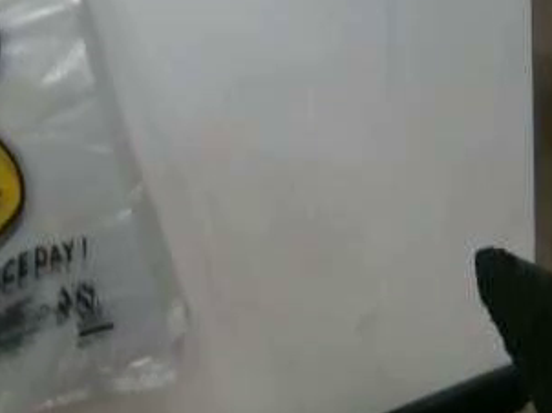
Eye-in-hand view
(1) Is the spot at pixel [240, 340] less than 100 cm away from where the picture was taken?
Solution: Yes.
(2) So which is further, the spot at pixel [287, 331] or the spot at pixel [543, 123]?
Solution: The spot at pixel [543, 123].
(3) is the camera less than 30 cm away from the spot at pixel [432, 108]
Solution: No.
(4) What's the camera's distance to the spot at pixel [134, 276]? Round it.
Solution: Approximately 53 cm.
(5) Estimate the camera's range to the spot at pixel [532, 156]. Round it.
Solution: Approximately 63 cm.
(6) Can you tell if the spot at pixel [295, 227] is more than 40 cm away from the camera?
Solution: Yes.
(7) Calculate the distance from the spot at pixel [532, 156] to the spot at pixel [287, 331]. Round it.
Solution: Approximately 27 cm.
